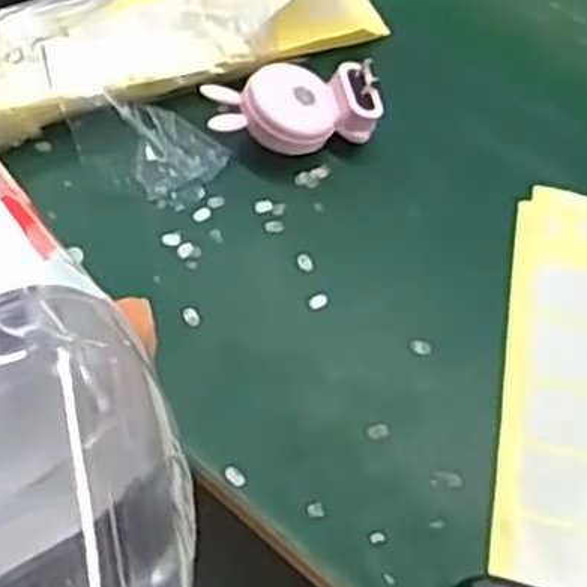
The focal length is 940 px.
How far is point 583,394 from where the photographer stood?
466mm

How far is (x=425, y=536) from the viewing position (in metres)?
0.441

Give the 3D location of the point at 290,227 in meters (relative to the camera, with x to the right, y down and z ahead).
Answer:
(-0.002, -0.036, 0.504)

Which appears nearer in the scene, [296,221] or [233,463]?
[233,463]

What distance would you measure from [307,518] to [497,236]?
7.25 inches

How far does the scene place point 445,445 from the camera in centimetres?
45.9

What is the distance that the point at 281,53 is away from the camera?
52.2cm

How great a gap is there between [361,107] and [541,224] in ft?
0.365

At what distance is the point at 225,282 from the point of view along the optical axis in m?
0.487

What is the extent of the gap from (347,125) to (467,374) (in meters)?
0.144

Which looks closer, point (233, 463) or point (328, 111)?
point (233, 463)

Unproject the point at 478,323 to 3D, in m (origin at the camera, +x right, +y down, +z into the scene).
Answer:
(0.089, 0.013, 0.488)

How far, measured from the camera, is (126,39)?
1.721ft

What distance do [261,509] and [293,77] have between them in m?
0.228

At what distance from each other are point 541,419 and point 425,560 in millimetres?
87

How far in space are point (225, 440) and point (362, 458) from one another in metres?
0.063

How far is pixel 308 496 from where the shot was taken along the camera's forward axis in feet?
1.448

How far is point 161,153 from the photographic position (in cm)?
51.3

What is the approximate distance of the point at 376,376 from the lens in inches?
18.66

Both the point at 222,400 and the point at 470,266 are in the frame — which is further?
the point at 470,266

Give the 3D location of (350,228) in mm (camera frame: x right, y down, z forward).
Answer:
(29, -35, 511)
